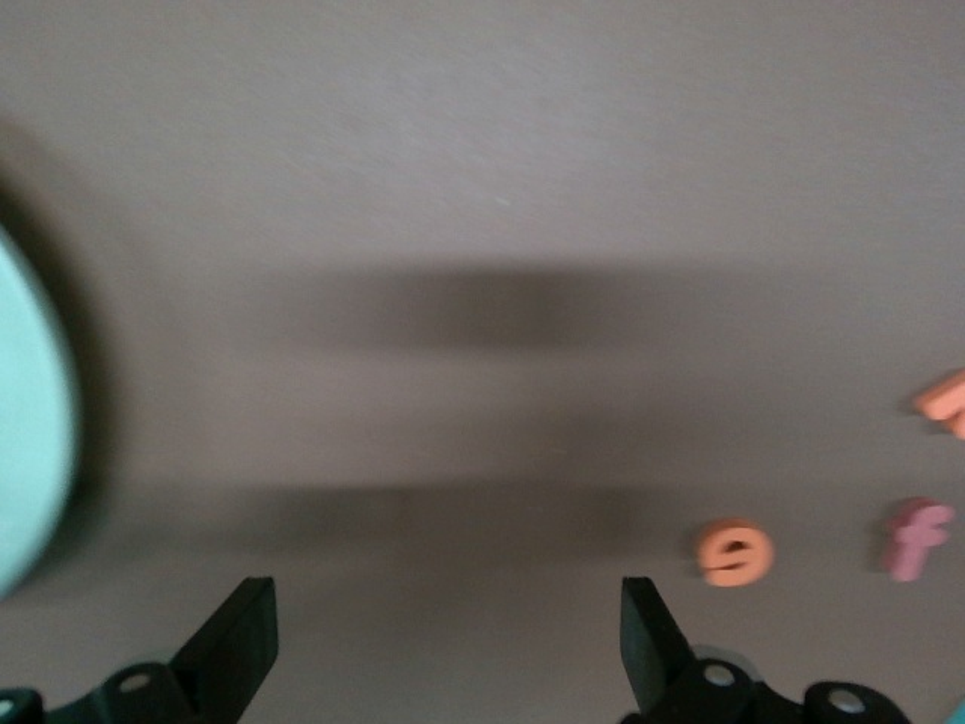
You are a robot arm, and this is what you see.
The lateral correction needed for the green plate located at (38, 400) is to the left.
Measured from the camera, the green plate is 0.199 meters away.
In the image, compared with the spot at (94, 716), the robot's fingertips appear higher.
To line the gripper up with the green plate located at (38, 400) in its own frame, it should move 0.144 meters left and 0.048 meters up.
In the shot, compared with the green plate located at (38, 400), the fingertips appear lower.
